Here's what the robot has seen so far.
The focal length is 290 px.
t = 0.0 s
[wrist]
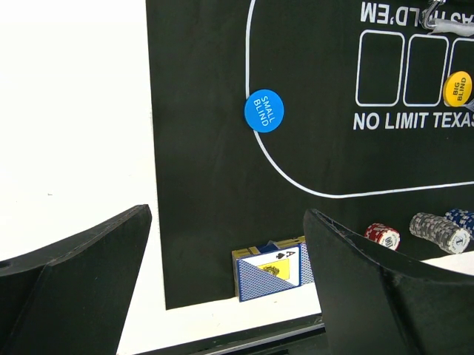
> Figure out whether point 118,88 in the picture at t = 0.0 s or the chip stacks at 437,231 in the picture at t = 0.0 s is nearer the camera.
point 118,88 in the picture at t = 0.0 s
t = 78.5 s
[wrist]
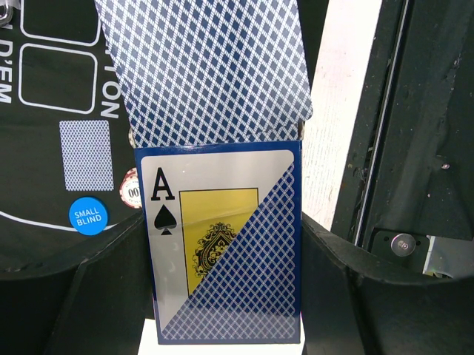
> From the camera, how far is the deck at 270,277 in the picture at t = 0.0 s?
~383 millimetres
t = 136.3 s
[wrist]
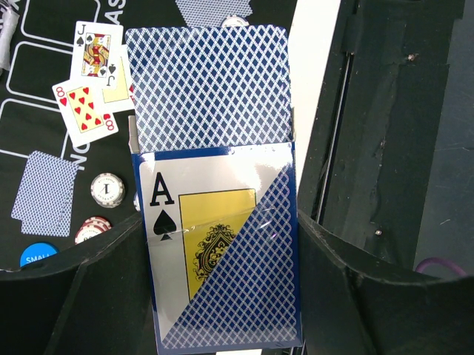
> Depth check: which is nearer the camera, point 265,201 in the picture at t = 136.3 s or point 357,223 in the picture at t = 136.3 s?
point 265,201 in the picture at t = 136.3 s
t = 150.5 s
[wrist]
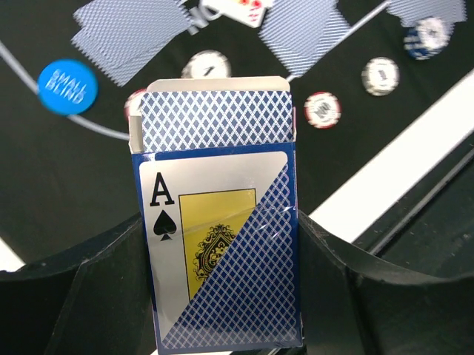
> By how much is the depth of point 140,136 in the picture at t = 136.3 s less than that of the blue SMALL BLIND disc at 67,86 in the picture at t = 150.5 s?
149 millimetres
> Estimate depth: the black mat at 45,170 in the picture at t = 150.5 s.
~268 millimetres
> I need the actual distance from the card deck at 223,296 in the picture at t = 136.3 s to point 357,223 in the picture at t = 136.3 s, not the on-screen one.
~315 millimetres
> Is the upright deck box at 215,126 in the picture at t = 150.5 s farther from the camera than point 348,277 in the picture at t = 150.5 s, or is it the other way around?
the upright deck box at 215,126 in the picture at t = 150.5 s
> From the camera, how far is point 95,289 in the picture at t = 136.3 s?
~75 millimetres
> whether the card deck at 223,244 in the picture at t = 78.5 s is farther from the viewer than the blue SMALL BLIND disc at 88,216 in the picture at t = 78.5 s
no
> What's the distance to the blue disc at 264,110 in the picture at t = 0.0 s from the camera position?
~347 millimetres
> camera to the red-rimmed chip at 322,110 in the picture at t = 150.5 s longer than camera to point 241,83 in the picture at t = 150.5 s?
yes
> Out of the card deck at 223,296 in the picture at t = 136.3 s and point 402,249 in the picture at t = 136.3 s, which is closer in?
the card deck at 223,296 in the picture at t = 136.3 s
